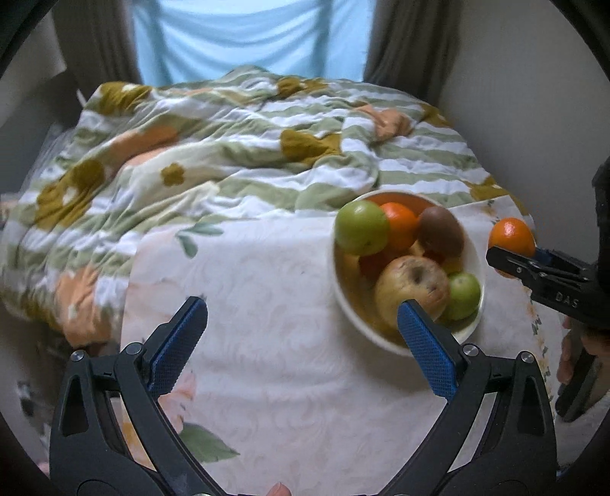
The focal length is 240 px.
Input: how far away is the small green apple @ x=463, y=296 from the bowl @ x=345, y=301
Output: about 0.124 meters
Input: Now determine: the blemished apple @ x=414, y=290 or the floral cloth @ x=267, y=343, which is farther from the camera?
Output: the floral cloth
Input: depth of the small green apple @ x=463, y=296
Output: about 0.190 meters
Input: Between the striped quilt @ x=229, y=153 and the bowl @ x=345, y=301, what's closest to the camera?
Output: the bowl
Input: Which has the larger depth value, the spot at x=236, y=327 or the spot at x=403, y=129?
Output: the spot at x=403, y=129
